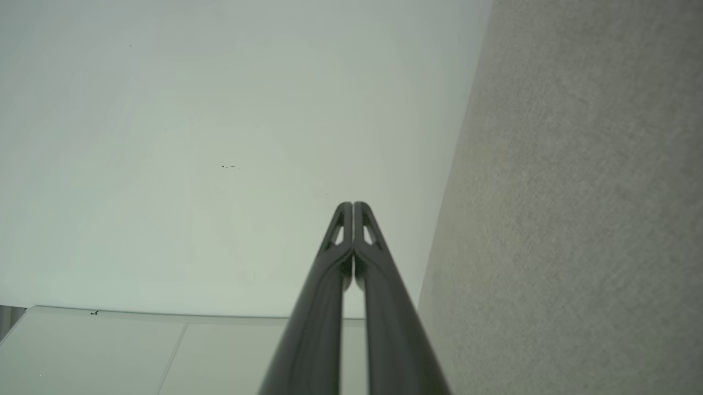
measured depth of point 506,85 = 9.7 inches
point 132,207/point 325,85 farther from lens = point 132,207
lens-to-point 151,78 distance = 22.1 inches
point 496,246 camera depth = 10.3 inches
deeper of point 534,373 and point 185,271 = point 185,271
